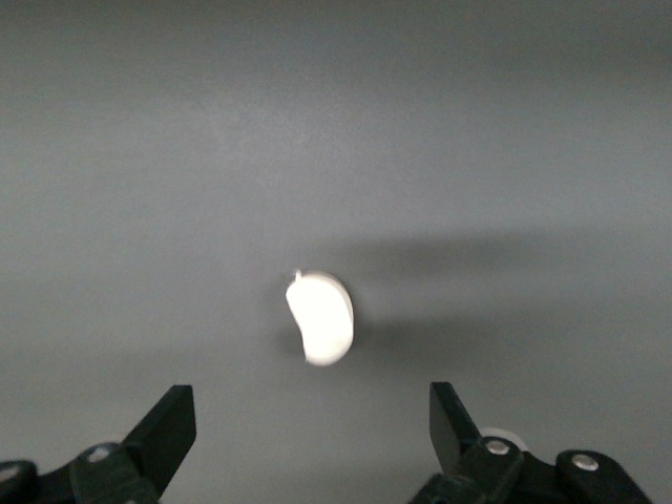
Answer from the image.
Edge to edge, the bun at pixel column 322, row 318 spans 43 mm.
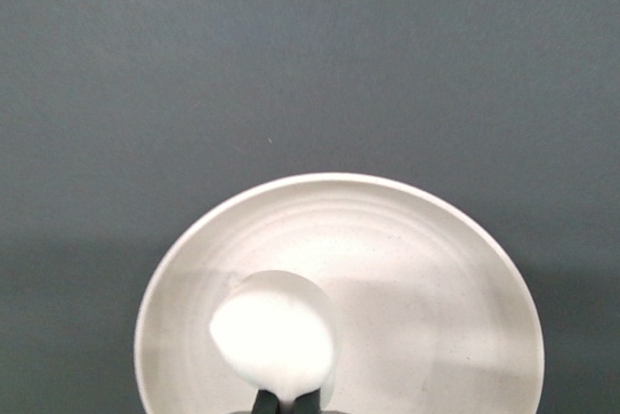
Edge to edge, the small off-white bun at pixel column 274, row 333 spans 42 mm.
